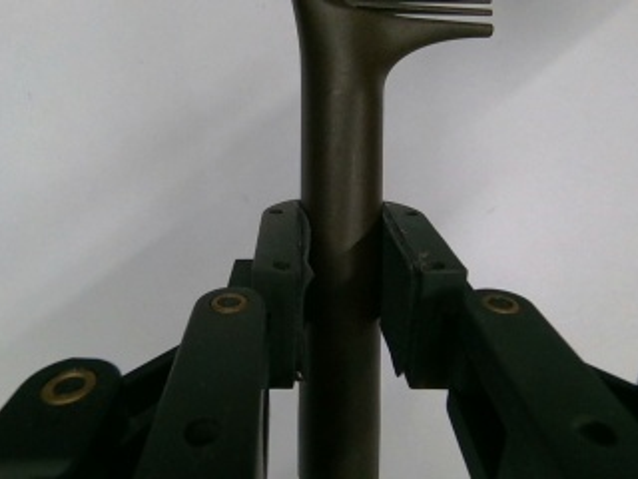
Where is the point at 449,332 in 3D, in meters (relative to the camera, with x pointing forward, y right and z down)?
(0.079, 0.024, 0.017)

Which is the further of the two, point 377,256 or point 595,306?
point 595,306

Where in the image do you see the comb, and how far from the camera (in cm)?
(341, 150), 8.1 cm

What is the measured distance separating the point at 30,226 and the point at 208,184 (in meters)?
0.073

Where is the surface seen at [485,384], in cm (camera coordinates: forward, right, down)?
(6.4, 2.4, 2.1)

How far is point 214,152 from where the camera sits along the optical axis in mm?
188

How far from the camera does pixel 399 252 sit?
0.277 ft

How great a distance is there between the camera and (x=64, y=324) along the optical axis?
0.167 metres

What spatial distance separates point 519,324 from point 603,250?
166 millimetres

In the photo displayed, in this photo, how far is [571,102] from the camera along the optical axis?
0.703 feet

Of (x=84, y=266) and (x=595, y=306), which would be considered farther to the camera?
(x=595, y=306)

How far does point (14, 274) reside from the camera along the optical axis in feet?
0.553

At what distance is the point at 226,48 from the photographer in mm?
198

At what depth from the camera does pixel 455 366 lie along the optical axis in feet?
0.255

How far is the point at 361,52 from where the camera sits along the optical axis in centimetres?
8.1

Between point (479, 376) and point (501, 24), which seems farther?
point (501, 24)

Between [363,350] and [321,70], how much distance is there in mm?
58

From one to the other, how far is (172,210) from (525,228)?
157 mm
